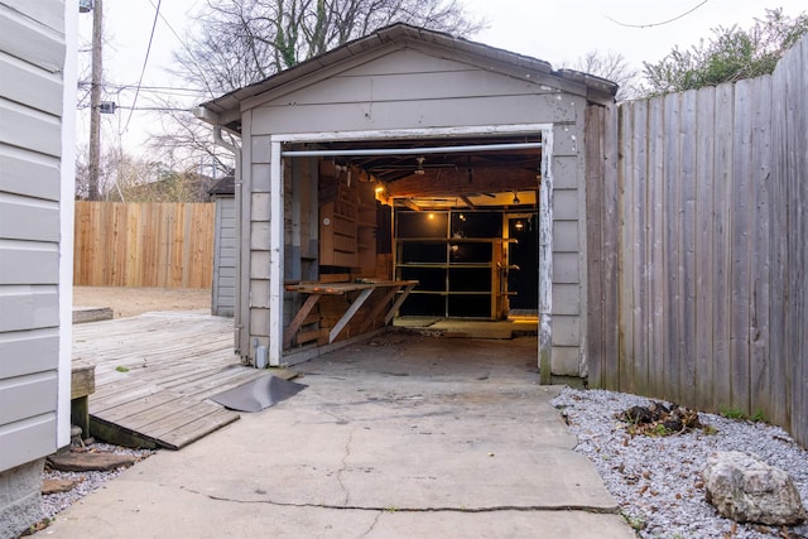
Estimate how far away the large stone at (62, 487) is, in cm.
259.6
